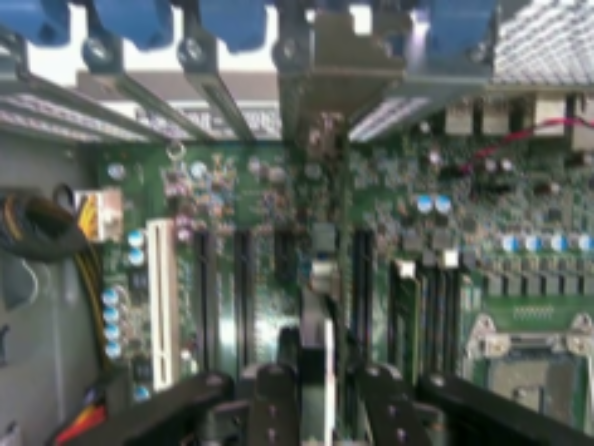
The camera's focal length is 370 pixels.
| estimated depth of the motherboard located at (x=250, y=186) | 188 mm |
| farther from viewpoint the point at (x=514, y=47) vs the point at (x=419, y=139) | the point at (x=419, y=139) |
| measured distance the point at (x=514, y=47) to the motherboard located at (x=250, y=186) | 124 mm |
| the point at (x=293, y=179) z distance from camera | 188 mm |
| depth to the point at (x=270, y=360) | 196 mm |
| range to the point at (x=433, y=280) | 190 mm |
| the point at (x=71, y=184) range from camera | 175 mm |
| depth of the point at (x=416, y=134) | 186 mm |
